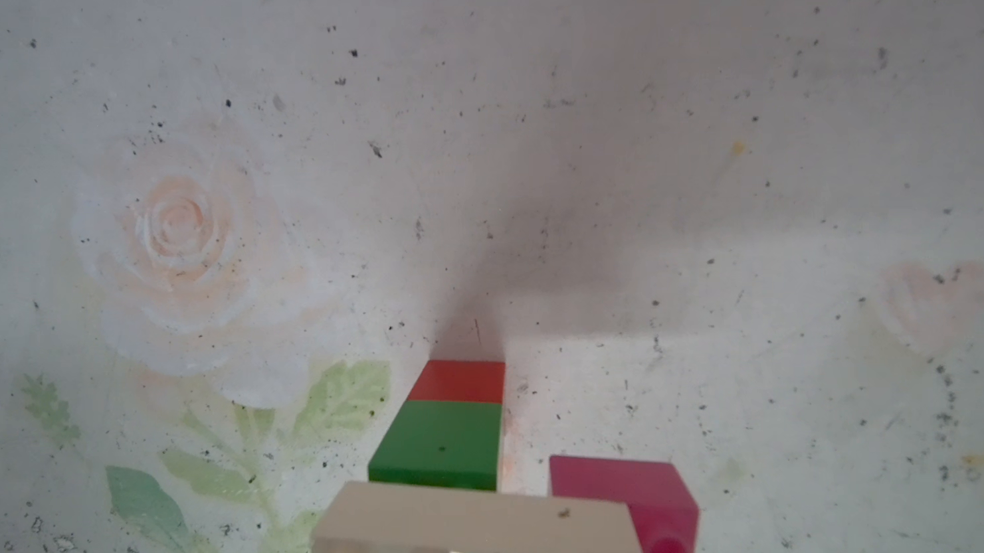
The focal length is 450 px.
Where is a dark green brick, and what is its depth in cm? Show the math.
Location: (440, 447)
Opposite edges: (383, 439), (499, 447)
Size in the image = √((499 − 383)² + (447 − 439)²) = 116 px
Actual size ≈ 3.4 cm
Depth = focal length × actual size ÷ size in the image = 450 × 3.4 ÷ 116 = 13.2 cm
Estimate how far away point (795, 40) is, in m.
0.145
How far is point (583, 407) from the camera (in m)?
0.181
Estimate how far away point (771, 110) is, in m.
0.150
